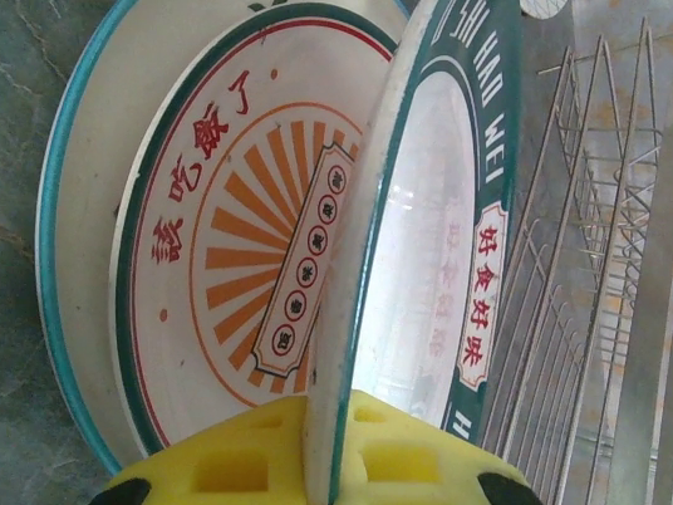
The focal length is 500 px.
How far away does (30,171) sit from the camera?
0.384 ft

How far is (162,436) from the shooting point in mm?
126

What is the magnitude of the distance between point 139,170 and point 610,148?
58.3 cm

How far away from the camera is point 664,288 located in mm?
242

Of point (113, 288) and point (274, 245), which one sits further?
point (274, 245)

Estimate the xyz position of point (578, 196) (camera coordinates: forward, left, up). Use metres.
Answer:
(0.555, -0.270, 0.063)

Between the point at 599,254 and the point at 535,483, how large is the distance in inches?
11.88

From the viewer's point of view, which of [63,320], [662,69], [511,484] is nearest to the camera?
[511,484]

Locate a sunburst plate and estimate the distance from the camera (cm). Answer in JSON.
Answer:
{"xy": [240, 260], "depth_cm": 15.4}

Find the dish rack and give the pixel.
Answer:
[604, 249]

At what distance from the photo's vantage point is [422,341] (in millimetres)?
174

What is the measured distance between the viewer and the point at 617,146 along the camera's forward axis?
0.557m

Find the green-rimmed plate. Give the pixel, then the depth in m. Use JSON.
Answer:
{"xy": [428, 249], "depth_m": 0.170}

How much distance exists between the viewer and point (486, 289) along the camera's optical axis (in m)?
0.208

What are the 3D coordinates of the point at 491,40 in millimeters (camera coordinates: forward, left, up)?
(143, -45, 62)

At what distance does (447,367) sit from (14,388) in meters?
0.142

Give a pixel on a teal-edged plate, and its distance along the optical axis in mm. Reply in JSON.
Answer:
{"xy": [75, 186], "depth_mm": 112}

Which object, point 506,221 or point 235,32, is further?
point 506,221

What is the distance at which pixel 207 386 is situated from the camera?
0.146 meters

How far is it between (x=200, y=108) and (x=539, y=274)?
40.2 cm

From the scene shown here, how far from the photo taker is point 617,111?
20.59 inches
